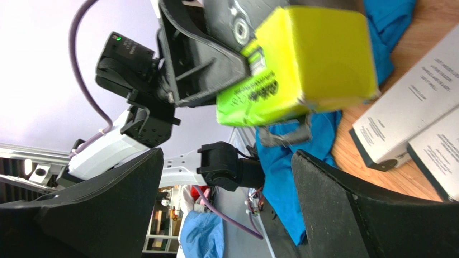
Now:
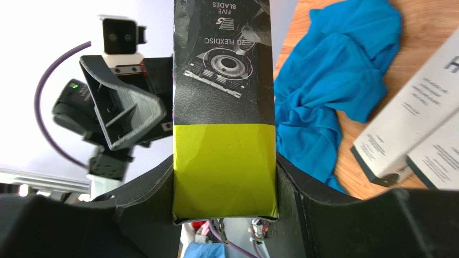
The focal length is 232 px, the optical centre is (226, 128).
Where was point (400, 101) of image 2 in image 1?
[406, 84]
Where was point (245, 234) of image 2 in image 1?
[242, 206]
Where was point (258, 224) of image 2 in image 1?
[254, 197]
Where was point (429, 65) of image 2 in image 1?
[444, 43]
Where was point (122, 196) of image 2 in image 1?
on the gripper
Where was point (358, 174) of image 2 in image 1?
[356, 156]
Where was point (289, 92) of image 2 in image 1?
hidden
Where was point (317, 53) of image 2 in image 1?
hidden
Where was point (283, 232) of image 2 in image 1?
on the gripper
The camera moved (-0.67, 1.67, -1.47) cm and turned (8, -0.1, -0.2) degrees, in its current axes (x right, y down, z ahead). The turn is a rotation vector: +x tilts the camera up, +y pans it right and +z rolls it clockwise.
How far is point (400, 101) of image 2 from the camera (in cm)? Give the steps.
Same point in image 1: (406, 84)
Lens distortion: small
With the camera's turn undone = (406, 84) rotated by (-8, 0.1, 0.2) degrees = (404, 117)
Parallax in y = 117 − 101 = 16 px
Pixels from centre = 117 − 128 = -11 px
Depth = (focal length × move down − pixels from centre × move ahead) / parallax = (232 × 1.67 − (-11) × (-1.47)) / 16 = (387.44 − 16.17) / 16 = 371.27 / 16 = 23.2 cm
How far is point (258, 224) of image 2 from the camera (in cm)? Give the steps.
Same point in image 1: (254, 197)
Lens distortion: small
With the camera's turn undone = (254, 197) rotated by (-8, 0.1, 0.2) degrees = (256, 234)
Parallax in y = 234 − 224 = 10 px
Pixels from centre = 234 − 128 = 106 px
Depth = (focal length × move down − pixels from centre × move ahead) / parallax = (232 × 1.67 − 106 × (-1.47)) / 10 = (387.44 − (-155.82)) / 10 = 543.26 / 10 = 54.3 cm
